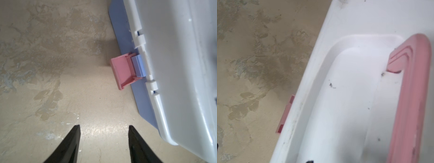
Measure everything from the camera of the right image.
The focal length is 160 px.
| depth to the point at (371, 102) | 0.113 meters |
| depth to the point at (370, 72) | 0.123 meters |
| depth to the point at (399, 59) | 0.099 meters |
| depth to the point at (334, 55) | 0.138 meters |
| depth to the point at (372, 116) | 0.107 meters |
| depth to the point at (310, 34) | 0.324 meters |
